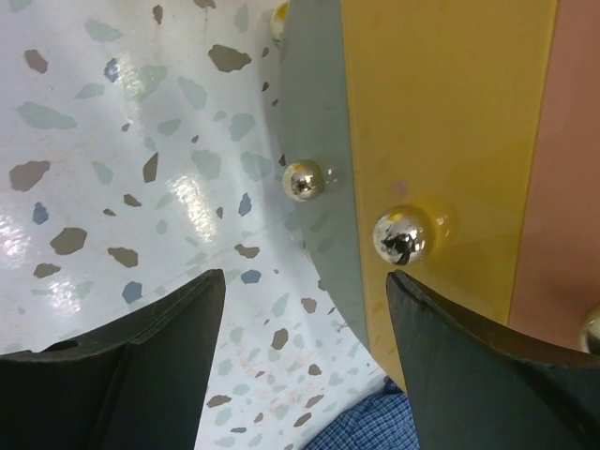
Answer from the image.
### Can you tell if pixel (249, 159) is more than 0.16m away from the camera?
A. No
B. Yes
B. Yes

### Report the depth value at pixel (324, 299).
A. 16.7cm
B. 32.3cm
B. 32.3cm

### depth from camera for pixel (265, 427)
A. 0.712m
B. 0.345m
B. 0.345m

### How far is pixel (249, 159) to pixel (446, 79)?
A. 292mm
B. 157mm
B. 157mm

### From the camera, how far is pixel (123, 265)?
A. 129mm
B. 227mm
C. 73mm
B. 227mm

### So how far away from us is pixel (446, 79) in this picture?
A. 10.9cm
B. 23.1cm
A. 10.9cm

